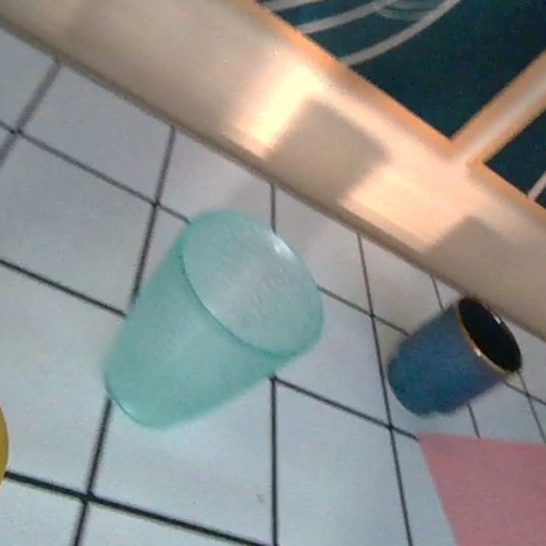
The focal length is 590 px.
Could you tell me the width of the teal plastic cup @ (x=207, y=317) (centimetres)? 6.3 cm
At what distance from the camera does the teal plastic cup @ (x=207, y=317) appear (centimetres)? 23.1 cm
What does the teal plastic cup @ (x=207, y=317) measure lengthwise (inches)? 4.4 in
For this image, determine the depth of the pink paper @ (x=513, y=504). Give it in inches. 17.1 in
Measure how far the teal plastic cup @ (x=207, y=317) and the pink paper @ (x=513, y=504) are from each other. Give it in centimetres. 33.6 cm
